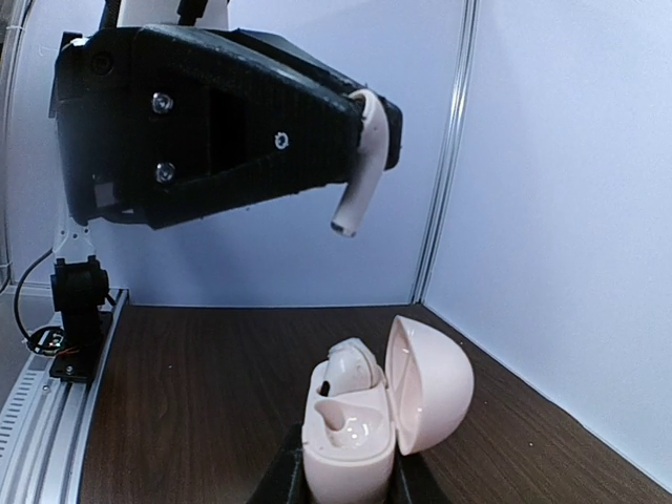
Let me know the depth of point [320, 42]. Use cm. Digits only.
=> 65.8
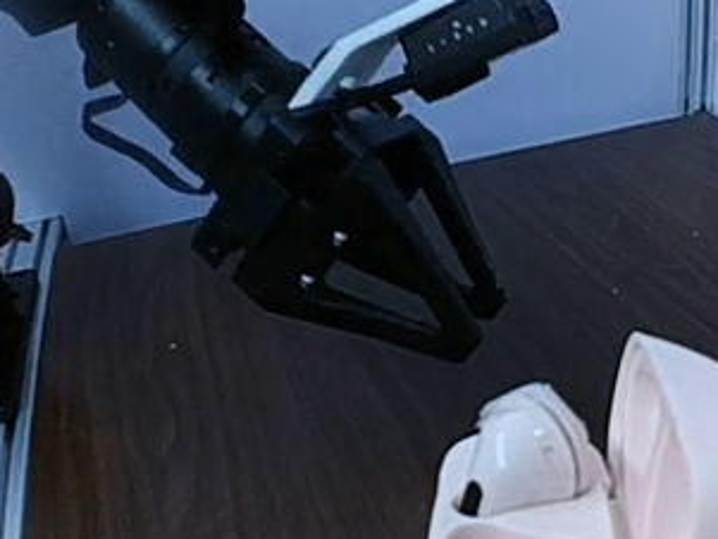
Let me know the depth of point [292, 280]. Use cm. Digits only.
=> 28.6
